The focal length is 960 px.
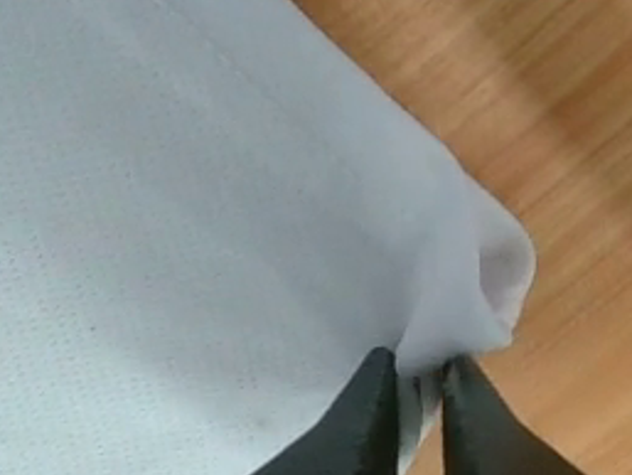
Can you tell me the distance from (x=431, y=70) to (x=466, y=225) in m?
0.024

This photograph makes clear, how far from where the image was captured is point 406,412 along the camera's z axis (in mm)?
148

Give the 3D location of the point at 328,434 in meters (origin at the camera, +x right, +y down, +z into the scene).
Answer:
(0.002, 0.023, 0.109)

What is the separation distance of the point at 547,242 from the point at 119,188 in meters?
0.063

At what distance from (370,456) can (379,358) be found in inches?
1.69

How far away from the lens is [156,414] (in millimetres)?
152

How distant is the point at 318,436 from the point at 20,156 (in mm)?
59

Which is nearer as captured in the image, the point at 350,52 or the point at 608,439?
the point at 350,52

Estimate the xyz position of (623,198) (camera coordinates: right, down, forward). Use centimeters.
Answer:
(4.7, -0.6, 14.1)

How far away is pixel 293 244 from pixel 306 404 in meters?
0.027

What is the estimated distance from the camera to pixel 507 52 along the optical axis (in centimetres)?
13.2

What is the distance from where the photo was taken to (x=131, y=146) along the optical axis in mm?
136

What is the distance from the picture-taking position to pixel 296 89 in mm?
134

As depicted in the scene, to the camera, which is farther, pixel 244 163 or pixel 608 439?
pixel 608 439

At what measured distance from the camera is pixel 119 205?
13.9 centimetres

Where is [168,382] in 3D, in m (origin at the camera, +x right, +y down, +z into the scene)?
(-0.022, 0.022, 0.150)

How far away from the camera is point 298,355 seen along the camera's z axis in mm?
149

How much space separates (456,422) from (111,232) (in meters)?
0.057

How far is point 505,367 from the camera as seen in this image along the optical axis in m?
0.152

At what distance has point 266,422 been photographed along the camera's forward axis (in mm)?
153
